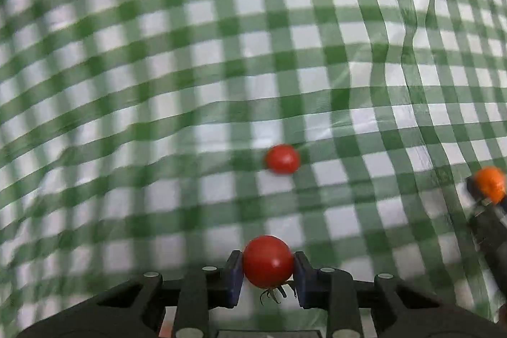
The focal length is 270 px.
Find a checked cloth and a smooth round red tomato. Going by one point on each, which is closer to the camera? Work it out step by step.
Checked cloth: at (146, 81), depth ~ 28.4 cm
Smooth round red tomato: at (267, 258), depth ~ 13.5 cm
Compare the depths: 13.5 < 28.4
Closer: smooth round red tomato
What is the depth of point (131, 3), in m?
0.229
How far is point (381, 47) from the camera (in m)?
0.270
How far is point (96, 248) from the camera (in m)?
0.232
